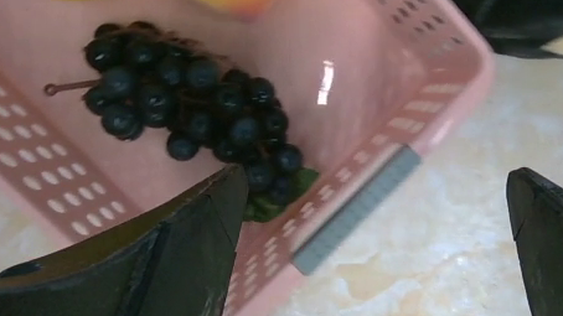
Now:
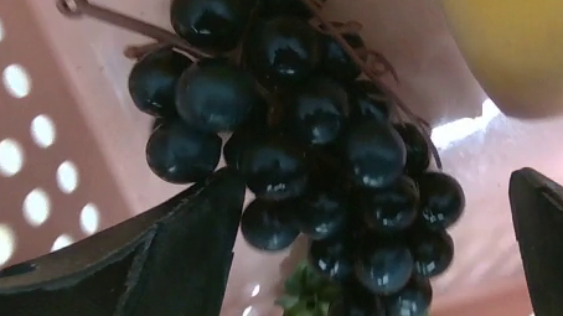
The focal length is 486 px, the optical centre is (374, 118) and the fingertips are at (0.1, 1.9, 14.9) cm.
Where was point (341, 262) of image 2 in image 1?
[229, 148]
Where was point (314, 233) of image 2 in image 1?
[200, 135]
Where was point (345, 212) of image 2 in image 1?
[210, 116]
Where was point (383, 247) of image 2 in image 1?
[237, 120]
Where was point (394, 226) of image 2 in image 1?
[235, 105]
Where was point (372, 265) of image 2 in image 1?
[235, 129]
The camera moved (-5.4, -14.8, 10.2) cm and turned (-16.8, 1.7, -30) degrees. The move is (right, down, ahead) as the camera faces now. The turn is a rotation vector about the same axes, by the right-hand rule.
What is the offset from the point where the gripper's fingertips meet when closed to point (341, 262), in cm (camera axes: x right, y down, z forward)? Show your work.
Same point in image 1: (229, 148)
Lens distortion: small
With the camera's turn undone = (229, 148) rotated by (16.8, -1.7, 30) degrees = (249, -77)
Disparity in y = -77 - 262 = -339 px
Pixels from centre = -77 - 118 = -195 px
Depth = (focal length × move down - pixels from centre × move ahead) / disparity = (486 × (-14.8) - (-195) × 10.2) / (-339) = (-7192.8 - (-1989)) / (-339) = -5203.8 / (-339) = 15.4 cm
Right of the camera = (x - centre x) × depth / focal length = (341 - 374) × 15.4 / 486 = -1.0 cm
Down from the camera = (y - centre y) × depth / focal length = (262 - 118) × 15.4 / 486 = 4.6 cm
Offset = (right, down, depth) - fingertips = (-1.0, 4.6, 15.4) - (0.1, 1.9, 14.9) = (-1.1, 2.7, 0.5) cm
Is that point where the fingertips would close? no
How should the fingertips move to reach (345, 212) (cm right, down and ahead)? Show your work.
Same point in image 1: (210, 116)
Lens distortion: small
With the camera's turn undone = (210, 116) rotated by (16.8, -1.7, 30) degrees = (246, -120)
Disparity in y = -120 - 212 = -332 px
Pixels from centre = -120 - 118 = -238 px
Depth = (focal length × move down - pixels from centre × move ahead) / disparity = (486 × (-14.8) - (-238) × 10.2) / (-332) = (-7192.8 - (-2427.6)) / (-332) = -4765.2 / (-332) = 14.4 cm
Right of the camera = (x - centre x) × depth / focal length = (345 - 374) × 14.4 / 486 = -0.9 cm
Down from the camera = (y - centre y) × depth / focal length = (212 - 118) × 14.4 / 486 = 2.8 cm
Offset = (right, down, depth) - fingertips = (-0.9, 2.8, 14.4) - (0.1, 1.9, 14.9) = (-1.0, 0.9, -0.5) cm
Is that point where the fingertips would close? yes
